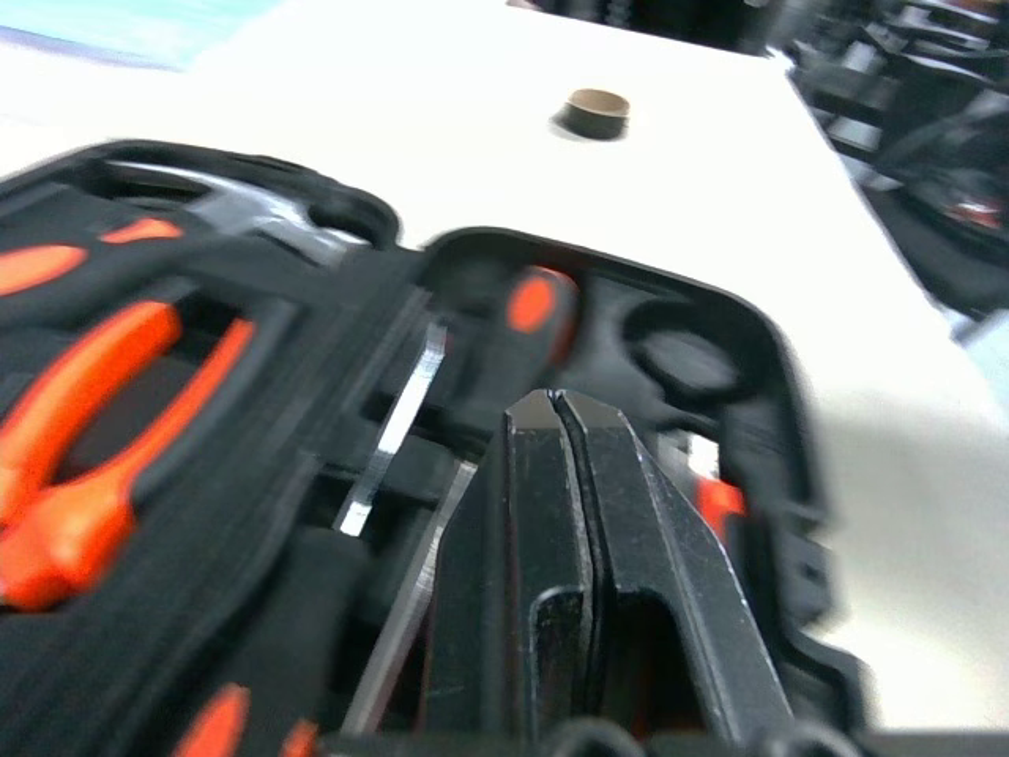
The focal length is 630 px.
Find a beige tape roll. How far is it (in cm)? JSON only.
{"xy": [591, 112], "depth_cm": 39.4}
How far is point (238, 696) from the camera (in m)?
0.112
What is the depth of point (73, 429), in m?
0.149
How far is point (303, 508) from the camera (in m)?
0.145
